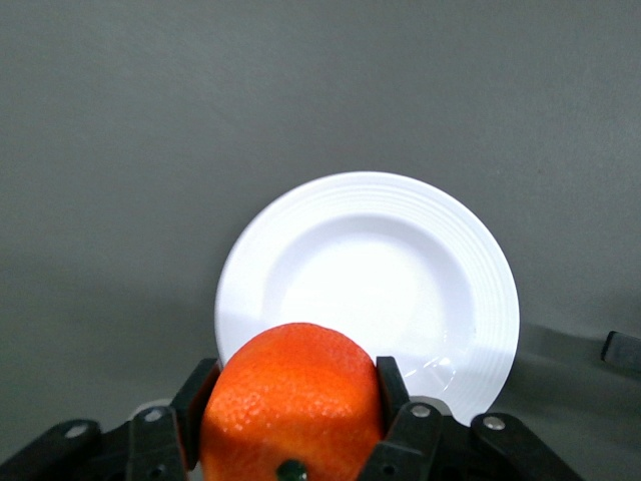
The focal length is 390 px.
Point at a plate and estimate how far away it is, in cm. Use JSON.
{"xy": [377, 258], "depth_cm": 30.4}
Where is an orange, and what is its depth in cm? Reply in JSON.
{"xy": [294, 401], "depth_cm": 12.2}
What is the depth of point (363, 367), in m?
0.142
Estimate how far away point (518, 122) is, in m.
0.295
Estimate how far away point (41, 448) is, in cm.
9.8
